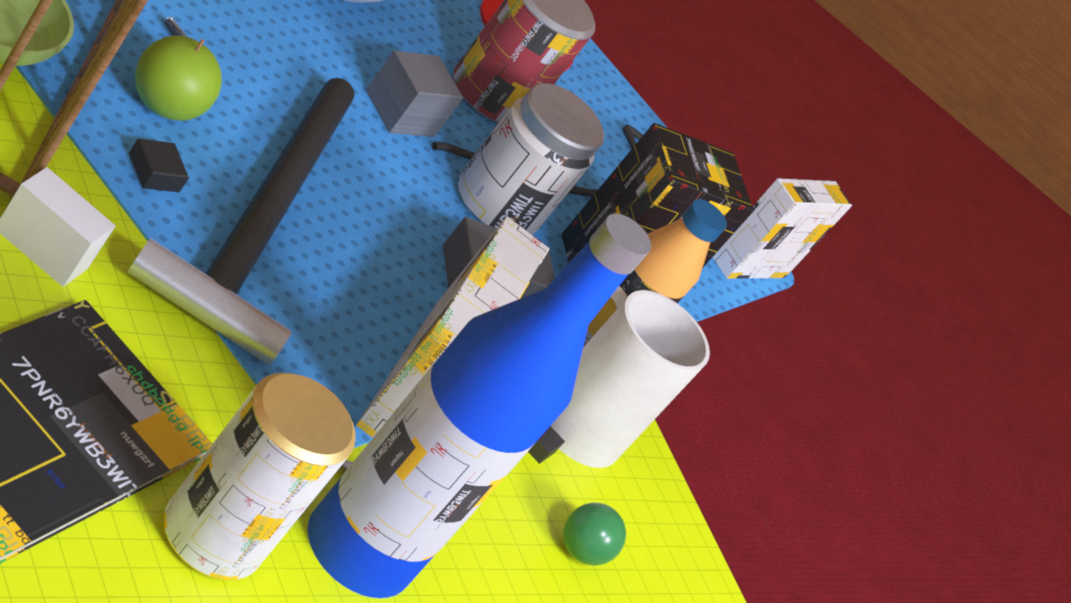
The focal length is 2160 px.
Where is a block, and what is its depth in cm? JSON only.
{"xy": [158, 165], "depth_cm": 147.3}
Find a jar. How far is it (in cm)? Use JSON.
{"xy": [532, 158], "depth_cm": 162.8}
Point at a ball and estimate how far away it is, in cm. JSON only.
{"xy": [594, 533], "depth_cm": 144.7}
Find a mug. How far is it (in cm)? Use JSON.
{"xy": [629, 376], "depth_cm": 149.7}
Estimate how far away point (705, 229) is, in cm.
154.5
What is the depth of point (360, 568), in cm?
132.1
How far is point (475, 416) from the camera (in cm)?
124.1
